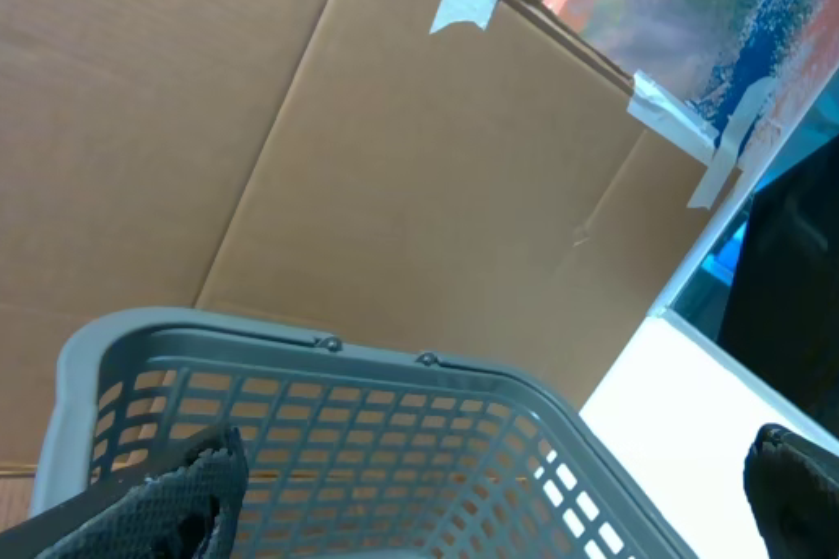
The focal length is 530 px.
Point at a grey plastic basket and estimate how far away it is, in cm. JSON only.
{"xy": [421, 459], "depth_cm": 53.3}
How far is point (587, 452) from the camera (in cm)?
49.2
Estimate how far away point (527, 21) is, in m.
0.48
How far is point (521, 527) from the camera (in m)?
0.52
